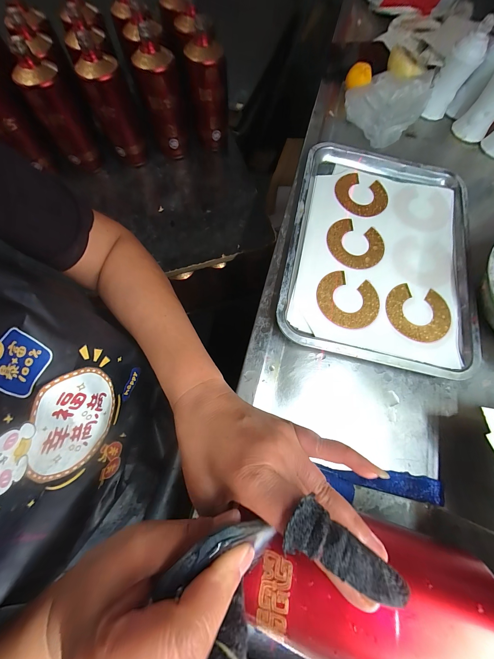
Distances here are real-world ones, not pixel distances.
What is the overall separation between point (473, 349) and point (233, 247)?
0.425 m

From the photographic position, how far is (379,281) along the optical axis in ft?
1.129

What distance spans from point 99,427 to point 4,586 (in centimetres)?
10.3

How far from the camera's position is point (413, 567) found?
0.525 feet

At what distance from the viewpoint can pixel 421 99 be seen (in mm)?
446

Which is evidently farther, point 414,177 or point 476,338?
point 414,177

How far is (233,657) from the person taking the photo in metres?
0.102

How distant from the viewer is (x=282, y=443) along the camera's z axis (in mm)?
170

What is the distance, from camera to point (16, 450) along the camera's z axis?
0.519 ft

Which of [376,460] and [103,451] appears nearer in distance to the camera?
[103,451]

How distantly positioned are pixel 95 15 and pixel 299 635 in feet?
3.298

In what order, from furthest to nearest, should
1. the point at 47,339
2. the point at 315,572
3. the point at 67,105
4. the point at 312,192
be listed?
the point at 67,105
the point at 312,192
the point at 47,339
the point at 315,572

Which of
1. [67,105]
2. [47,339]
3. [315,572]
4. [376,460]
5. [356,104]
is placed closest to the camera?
[315,572]

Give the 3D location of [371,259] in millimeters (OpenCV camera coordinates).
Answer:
(180, -101, 355)

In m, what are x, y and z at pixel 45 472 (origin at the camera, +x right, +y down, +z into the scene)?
(-0.151, 0.107, 0.184)

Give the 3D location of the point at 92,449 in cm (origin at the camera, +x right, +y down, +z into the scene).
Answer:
(-14.0, 10.9, 22.2)

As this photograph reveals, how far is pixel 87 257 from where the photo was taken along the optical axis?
0.242 m

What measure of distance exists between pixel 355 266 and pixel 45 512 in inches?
16.32

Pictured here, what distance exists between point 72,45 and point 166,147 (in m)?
0.219

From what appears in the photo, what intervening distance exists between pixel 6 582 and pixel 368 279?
440 millimetres

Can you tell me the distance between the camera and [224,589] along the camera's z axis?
114 mm

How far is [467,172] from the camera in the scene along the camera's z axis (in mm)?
502
